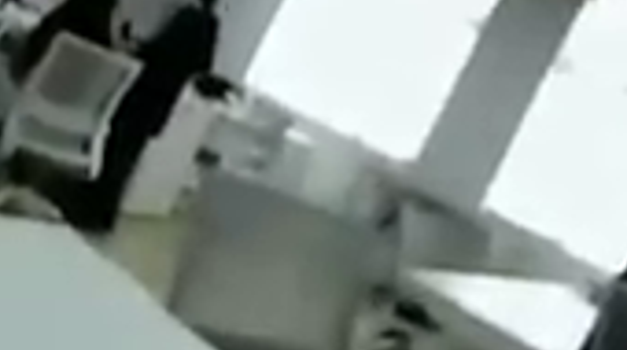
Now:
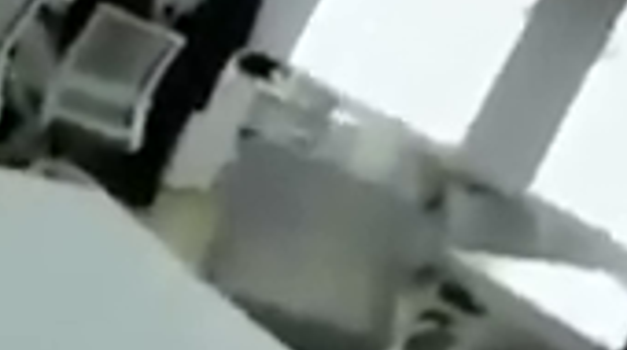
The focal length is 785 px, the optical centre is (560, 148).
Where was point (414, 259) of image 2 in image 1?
[370, 279]
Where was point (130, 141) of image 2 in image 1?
[90, 169]
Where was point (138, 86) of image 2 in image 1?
[96, 113]
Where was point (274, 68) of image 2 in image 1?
[229, 89]
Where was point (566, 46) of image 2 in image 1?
[517, 60]
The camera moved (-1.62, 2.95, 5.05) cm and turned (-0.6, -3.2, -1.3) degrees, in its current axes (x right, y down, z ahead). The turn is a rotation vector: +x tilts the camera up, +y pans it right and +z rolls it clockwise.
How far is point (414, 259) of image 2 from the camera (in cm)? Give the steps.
Same point in image 1: (370, 279)
Lens distortion: small
Without the rotation = (370, 279) rotated by (0.6, 3.2, 1.3) degrees = (413, 265)
Shift in y = 265 - 259 = 6 px, too small to triangulate
Estimated depth: about 166.5 cm
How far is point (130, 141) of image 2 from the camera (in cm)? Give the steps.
Same point in image 1: (90, 169)
Lens distortion: too large to triangulate
Estimated depth: about 290.0 cm
